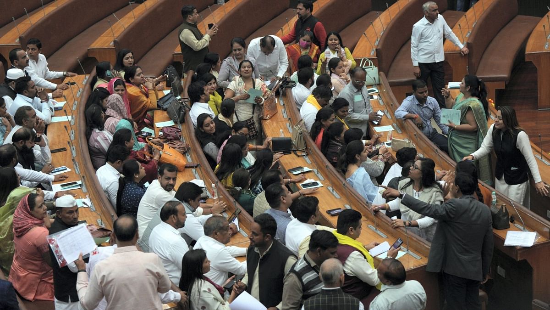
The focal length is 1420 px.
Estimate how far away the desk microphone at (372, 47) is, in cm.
1656.2
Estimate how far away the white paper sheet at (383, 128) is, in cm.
1281.6
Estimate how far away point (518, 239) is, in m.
8.812
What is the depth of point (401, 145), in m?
11.867
